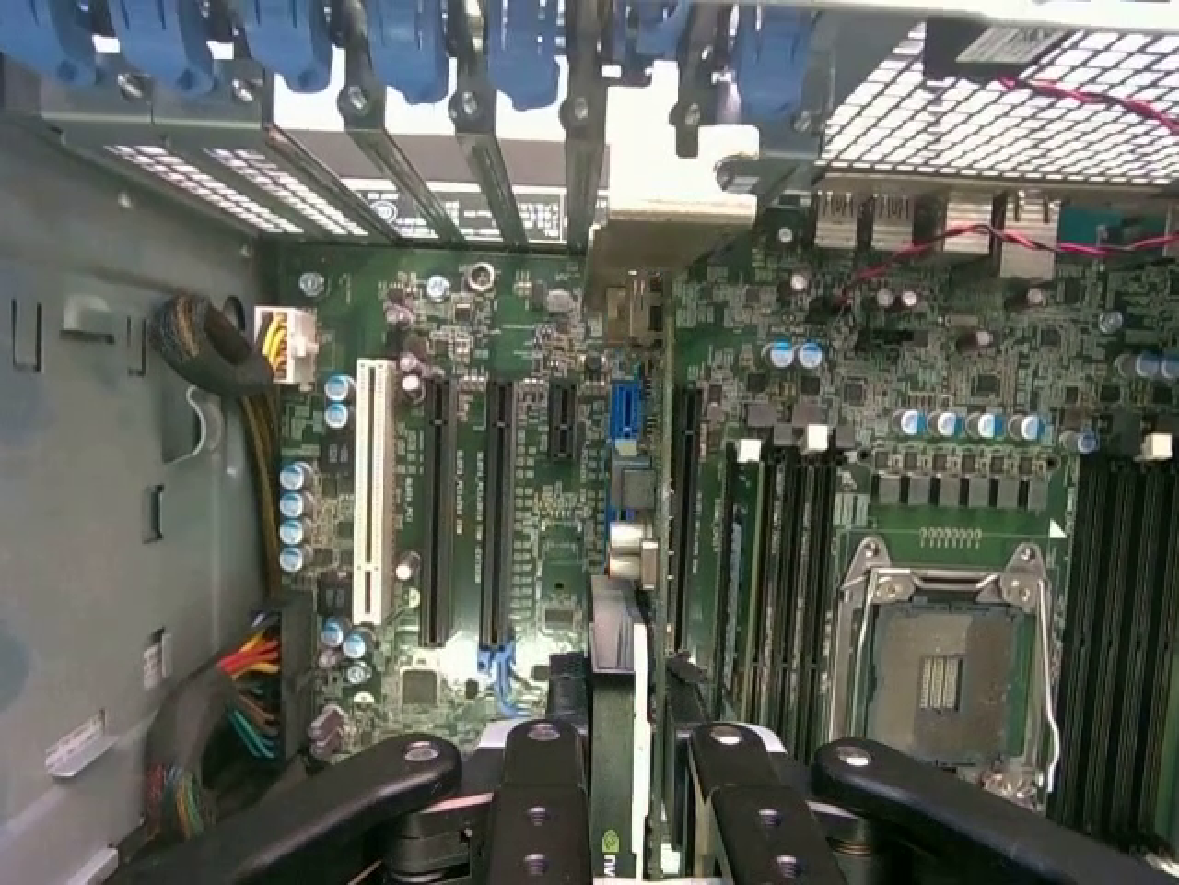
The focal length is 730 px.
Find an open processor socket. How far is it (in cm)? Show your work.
Pixel: (949, 662)
Edge pixels: (831, 667), (1050, 675)
Size in the image = sqrt((1050 - 831)^2 + (675 - 667)^2) = 219 px
Physical size: about 7.8 cm
Distance = focal length * physical size / size in the image = 730 * 7.8 / 219 = 26.0 cm
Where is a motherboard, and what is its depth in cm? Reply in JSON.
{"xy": [553, 498], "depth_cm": 24.7}
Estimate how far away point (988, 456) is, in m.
0.248
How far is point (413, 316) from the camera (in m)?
0.241
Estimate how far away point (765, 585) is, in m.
0.249
